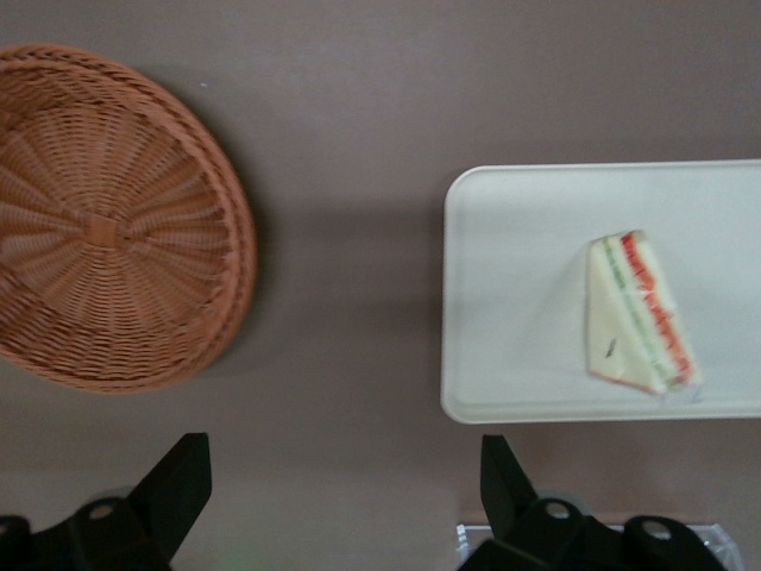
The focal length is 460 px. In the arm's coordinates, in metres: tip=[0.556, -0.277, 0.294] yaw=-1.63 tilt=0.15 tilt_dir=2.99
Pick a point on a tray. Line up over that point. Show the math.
Tray: at (511, 299)
Going straight down, the gripper lands at: (372, 253)
Gap right in the image ~ 0.135 m
Gap up in the image ~ -0.047 m
Image right, in the arm's axes = (cos(yaw), sin(yaw)) = (cos(-1.63), sin(-1.63)) = (-0.059, -0.998)
Image up, in the arm's axes = (-sin(yaw), cos(yaw)) = (0.998, -0.059)
Move = gap right * image right + gap up * image up = 0.135 * (-0.059, -0.998) + (-0.047) * (0.998, -0.059) = (-0.055, -0.132) m
New position = tip + move = (0.556, -0.277) + (-0.055, -0.132) = (0.501, -0.409) m
Length of the move = sqrt((-0.055)**2 + (-0.132)**2) = 0.143 m
Lined up to begin with (within 0.02 m)? 0.143 >= 0.02, so no
